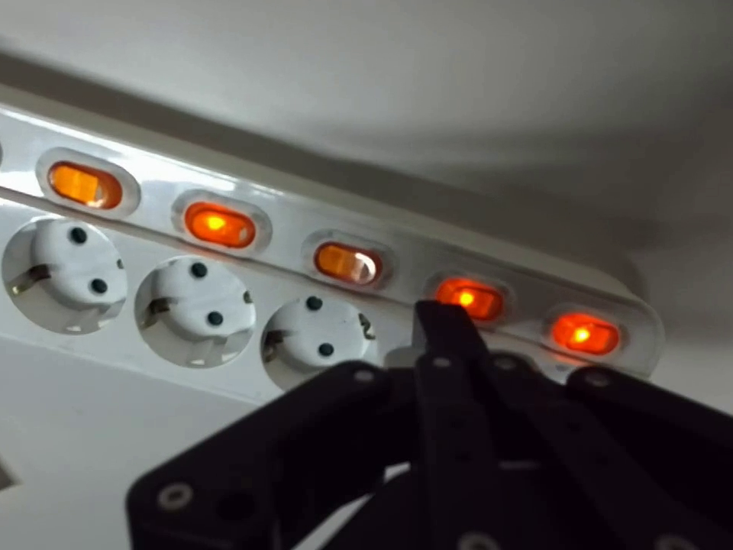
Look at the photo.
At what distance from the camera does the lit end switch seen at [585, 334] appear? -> ~0.191 m
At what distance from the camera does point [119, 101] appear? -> ~0.189 m
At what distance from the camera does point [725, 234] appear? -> ~0.216 m
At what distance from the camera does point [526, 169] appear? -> ~0.203 m
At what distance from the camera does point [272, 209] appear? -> ~0.173 m
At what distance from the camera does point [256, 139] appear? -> ~0.196 m
